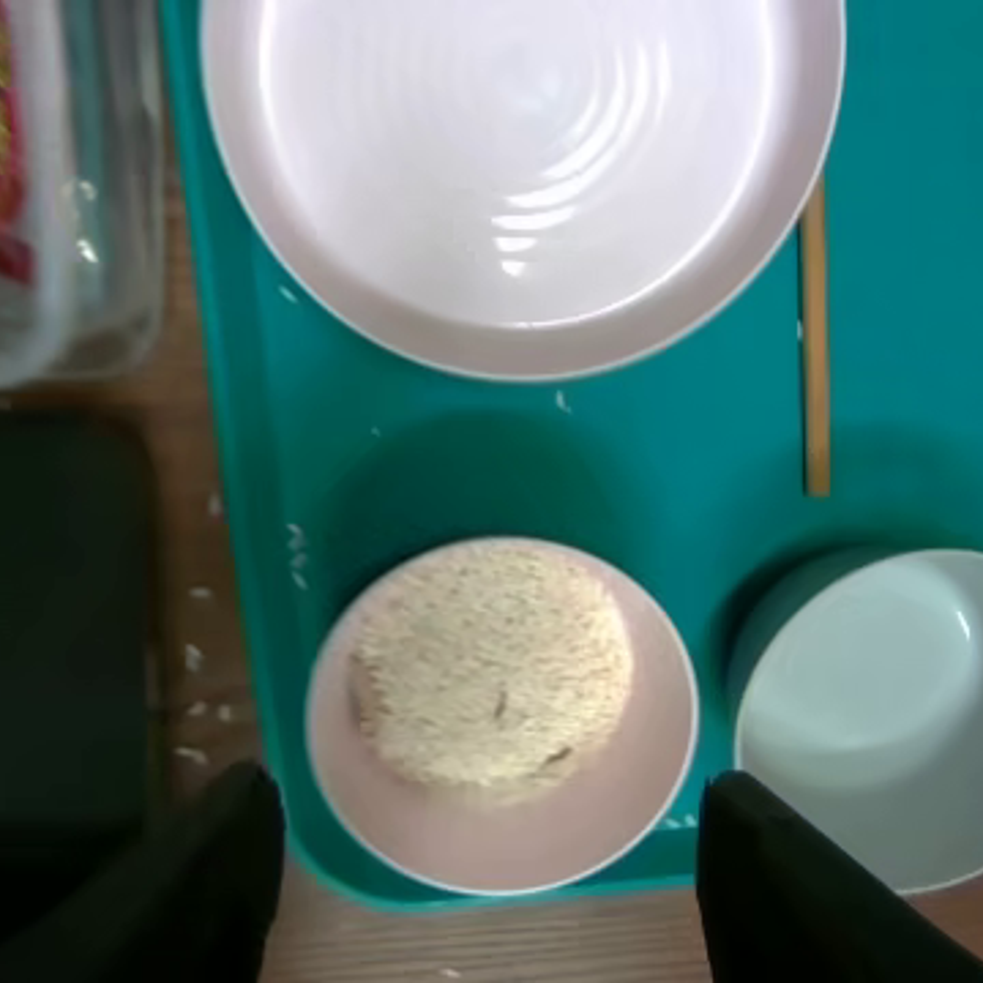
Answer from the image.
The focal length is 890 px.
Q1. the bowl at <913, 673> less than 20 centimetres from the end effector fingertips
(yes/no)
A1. No.

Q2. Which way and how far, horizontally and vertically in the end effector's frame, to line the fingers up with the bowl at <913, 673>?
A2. 15.5 centimetres right; 12.9 centimetres down.

